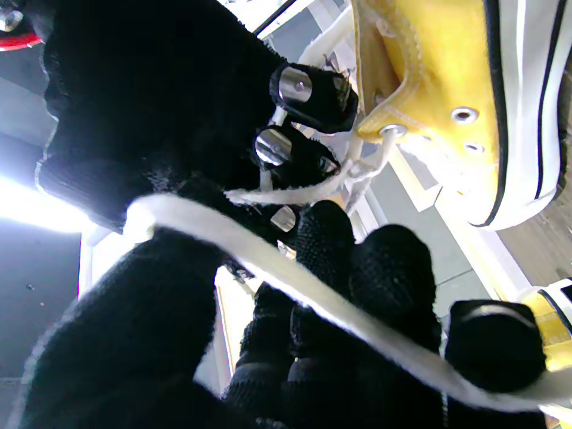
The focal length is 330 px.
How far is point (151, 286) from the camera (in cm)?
6.1
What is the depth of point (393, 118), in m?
0.118
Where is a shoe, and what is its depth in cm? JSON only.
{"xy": [461, 60], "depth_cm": 9.3}
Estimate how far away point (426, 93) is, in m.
0.107
